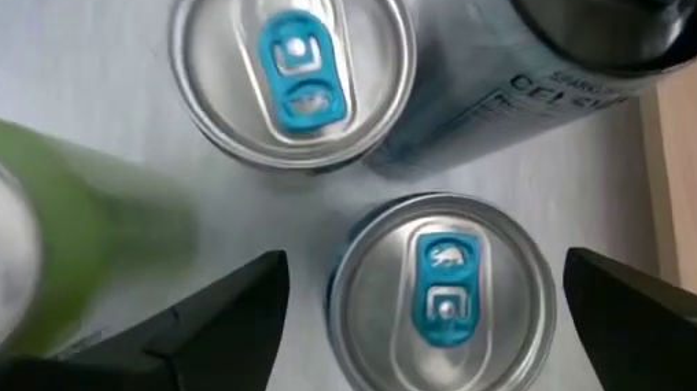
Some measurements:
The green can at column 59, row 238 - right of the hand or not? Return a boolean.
False
